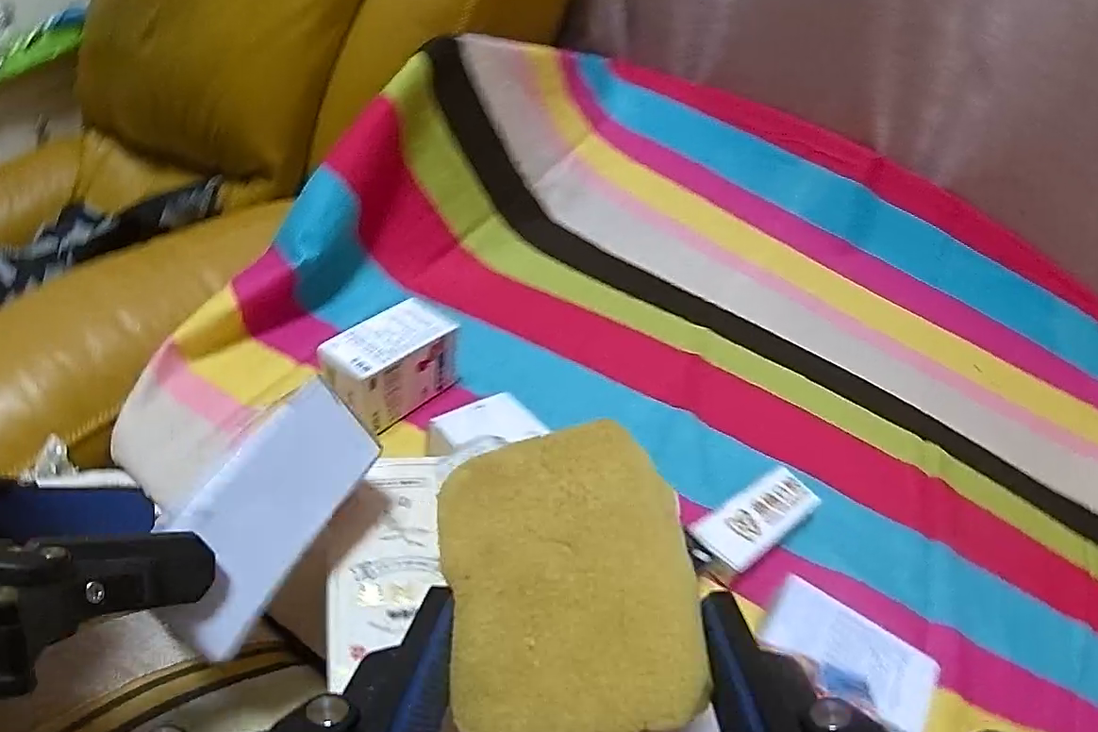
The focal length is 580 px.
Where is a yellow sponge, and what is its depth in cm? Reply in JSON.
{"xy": [568, 588], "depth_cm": 9.7}
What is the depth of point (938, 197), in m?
0.478
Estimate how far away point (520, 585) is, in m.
0.100
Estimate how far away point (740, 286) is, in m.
0.471
